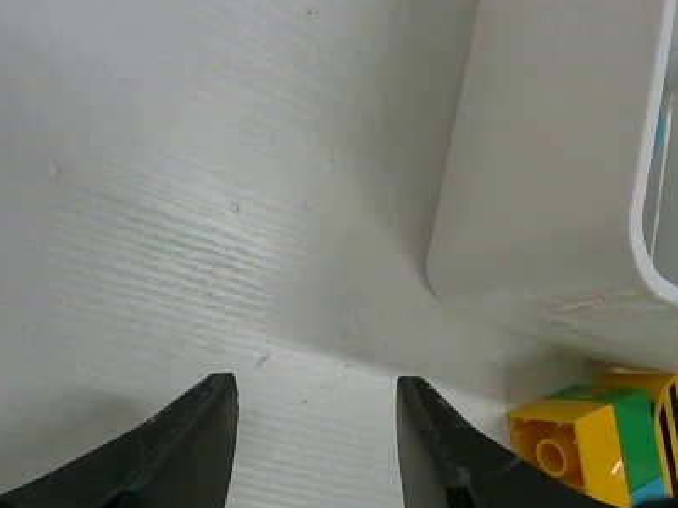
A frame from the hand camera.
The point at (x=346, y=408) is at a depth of 20 centimeters.
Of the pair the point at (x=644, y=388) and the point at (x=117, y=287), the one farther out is the point at (x=644, y=388).
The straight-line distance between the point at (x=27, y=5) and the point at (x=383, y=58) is 11 centimeters.
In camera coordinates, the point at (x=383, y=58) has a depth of 22 centimeters.
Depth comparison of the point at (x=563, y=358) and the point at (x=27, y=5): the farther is the point at (x=563, y=358).
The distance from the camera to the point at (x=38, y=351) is 16 centimeters.
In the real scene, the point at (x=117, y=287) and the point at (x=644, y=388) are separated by 18 centimeters, point to point.
